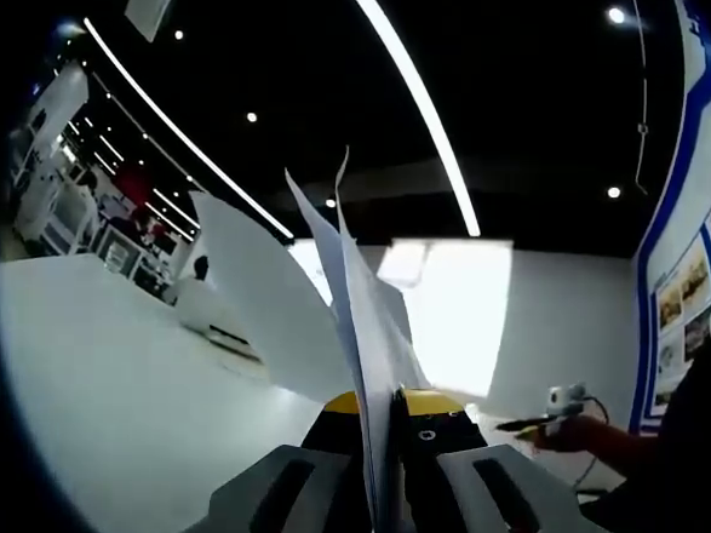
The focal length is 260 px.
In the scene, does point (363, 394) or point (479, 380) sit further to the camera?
point (479, 380)

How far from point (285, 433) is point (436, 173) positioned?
2.684 metres

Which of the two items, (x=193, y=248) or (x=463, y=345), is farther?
(x=193, y=248)

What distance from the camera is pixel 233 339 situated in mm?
776

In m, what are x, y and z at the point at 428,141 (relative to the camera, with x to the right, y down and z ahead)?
(0.671, -1.214, 2.183)

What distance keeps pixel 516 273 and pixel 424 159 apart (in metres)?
1.559

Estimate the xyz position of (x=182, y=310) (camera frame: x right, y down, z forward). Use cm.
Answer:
(-52.3, 12.7, 63.0)

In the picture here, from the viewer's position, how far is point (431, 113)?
1550 mm

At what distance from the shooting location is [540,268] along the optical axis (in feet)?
7.216

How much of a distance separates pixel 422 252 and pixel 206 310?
9.610ft

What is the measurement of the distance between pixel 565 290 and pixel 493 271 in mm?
846

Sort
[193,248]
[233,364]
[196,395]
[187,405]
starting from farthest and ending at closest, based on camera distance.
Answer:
[193,248] > [233,364] > [196,395] > [187,405]

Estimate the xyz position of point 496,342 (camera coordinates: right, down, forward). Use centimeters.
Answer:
(131.5, 72.3, 208.5)

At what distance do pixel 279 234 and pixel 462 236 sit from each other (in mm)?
3731

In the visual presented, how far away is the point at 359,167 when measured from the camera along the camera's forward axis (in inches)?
111.76

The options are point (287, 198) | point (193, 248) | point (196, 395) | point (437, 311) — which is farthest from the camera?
point (193, 248)

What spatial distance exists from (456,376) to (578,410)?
80.35 inches

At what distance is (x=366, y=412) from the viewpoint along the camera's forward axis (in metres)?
0.085

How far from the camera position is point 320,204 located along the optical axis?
3726 millimetres

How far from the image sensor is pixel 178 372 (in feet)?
0.892

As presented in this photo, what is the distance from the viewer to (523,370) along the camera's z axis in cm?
177.5

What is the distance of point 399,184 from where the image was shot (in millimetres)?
2826

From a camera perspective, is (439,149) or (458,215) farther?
(458,215)
